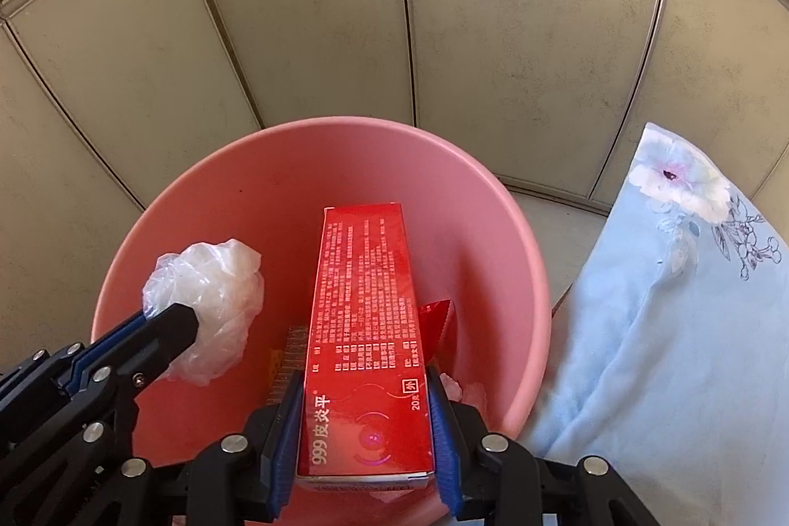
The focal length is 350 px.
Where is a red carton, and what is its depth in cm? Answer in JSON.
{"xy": [367, 427], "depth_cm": 9.9}
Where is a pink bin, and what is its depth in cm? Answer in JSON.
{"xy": [263, 192], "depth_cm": 22.3}
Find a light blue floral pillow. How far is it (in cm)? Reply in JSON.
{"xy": [652, 365], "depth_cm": 11.1}
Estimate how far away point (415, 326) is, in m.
0.12
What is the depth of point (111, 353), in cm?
9.8
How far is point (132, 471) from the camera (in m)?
0.06
